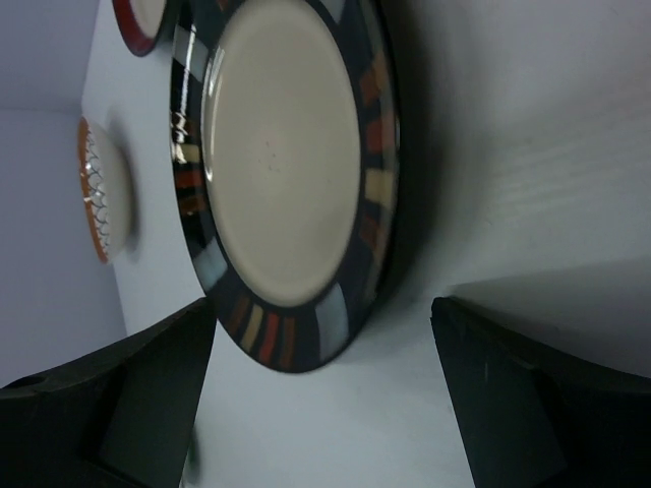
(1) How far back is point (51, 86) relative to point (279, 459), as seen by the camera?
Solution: 14.7 inches
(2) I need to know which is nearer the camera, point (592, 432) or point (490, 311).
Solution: point (592, 432)
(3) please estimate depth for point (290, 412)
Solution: 10.3 inches
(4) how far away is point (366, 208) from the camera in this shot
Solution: 6.0 inches
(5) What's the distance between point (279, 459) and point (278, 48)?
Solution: 10.5 inches
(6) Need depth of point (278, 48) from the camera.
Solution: 8.1 inches
